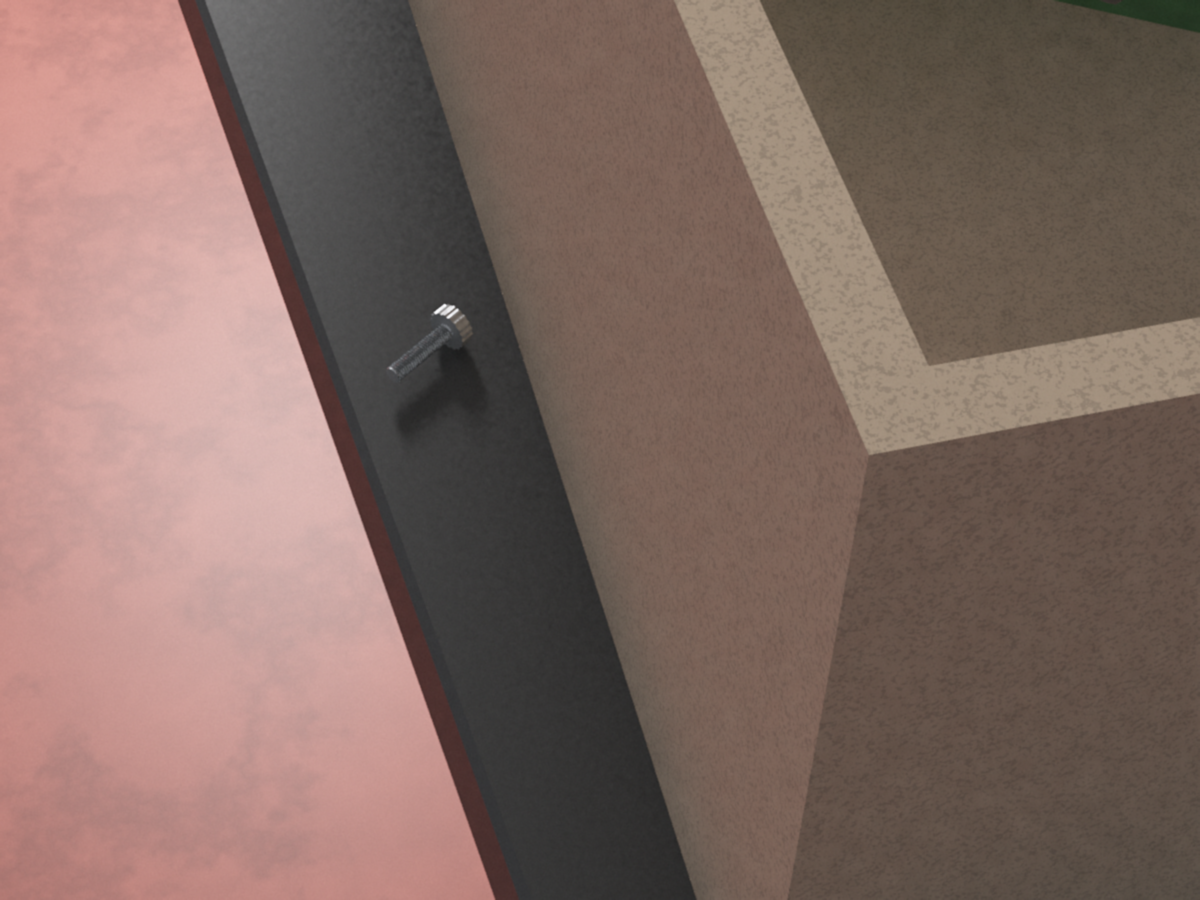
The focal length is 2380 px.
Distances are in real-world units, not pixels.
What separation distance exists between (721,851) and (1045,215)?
0.668ft

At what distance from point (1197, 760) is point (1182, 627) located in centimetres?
4.1

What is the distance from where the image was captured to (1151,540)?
0.31 metres

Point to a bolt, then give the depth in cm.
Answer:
(442, 334), 51.3 cm

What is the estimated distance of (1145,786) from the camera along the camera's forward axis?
36.6cm

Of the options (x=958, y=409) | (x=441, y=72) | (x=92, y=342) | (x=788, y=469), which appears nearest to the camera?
(x=958, y=409)

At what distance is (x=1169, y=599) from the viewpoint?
0.33 metres

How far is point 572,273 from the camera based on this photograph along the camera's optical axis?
445 mm

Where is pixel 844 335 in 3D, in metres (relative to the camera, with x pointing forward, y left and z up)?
(0.294, -0.030, 0.014)

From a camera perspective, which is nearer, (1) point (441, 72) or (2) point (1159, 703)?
(2) point (1159, 703)

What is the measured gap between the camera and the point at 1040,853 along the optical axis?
37.4 cm

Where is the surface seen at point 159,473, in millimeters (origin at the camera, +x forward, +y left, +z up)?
(1573, 291, -16)

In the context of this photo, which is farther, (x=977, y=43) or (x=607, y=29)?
(x=977, y=43)

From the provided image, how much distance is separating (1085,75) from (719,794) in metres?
0.25

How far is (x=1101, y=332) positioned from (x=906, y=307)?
0.141 ft

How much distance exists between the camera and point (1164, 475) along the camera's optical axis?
302 millimetres

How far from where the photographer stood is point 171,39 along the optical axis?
1.85 meters

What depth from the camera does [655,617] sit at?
1.396 feet
